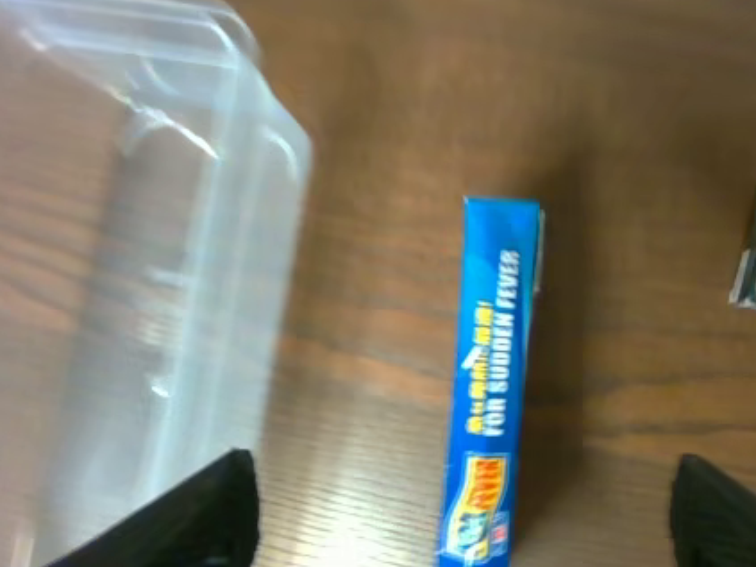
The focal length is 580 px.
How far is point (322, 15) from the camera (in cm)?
30.8
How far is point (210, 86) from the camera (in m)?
0.30
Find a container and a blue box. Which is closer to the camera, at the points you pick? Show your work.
Container: pixel (104, 145), depth: about 31.4 cm
Blue box: pixel (501, 222), depth: about 18.6 cm
Comparison: 18.6 < 31.4
Answer: blue box
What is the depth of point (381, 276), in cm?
29.5
